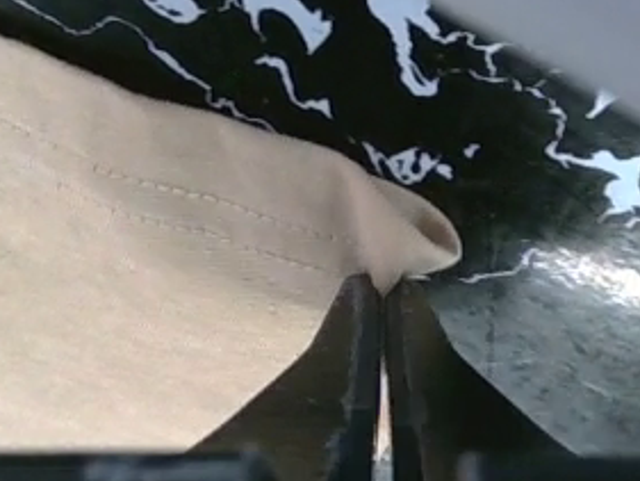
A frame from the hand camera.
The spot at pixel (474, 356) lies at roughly 0.156 m from the camera.
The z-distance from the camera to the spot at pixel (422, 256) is 0.146 m.
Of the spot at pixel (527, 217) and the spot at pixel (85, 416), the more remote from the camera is the spot at pixel (85, 416).
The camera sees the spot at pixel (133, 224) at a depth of 0.151 m.
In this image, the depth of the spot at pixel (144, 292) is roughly 0.158 m.
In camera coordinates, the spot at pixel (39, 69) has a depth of 0.140 m.
